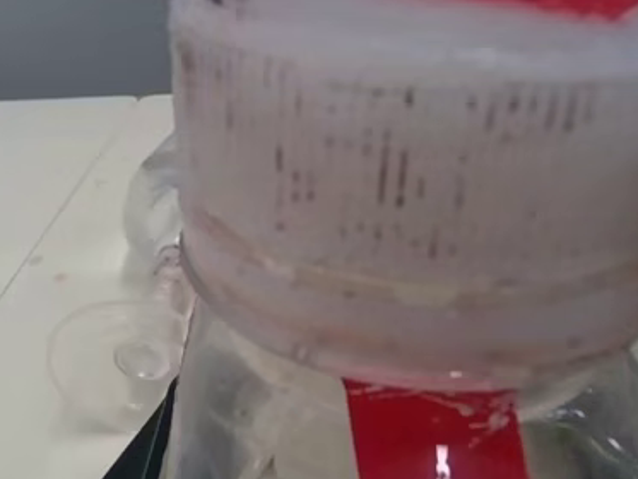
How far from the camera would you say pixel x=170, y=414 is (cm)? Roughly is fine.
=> It's about 7 cm away.
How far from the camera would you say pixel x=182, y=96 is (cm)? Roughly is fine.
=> It's about 7 cm away.
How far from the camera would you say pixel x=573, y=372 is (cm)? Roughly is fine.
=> It's about 6 cm away.
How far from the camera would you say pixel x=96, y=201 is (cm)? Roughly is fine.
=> It's about 46 cm away.
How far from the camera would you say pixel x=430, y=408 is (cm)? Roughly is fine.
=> It's about 6 cm away.
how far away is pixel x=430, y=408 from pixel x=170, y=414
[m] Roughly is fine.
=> ~0.03 m
